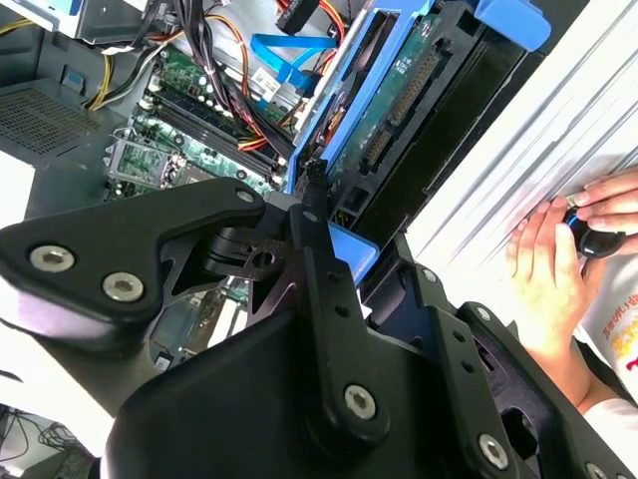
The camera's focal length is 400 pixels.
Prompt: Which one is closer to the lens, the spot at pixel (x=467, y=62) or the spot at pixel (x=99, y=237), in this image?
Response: The spot at pixel (x=99, y=237).

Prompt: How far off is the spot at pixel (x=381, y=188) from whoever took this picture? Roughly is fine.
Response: 0.14 metres.

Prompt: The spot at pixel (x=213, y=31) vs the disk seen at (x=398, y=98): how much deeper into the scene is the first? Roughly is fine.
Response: 0.26 metres.

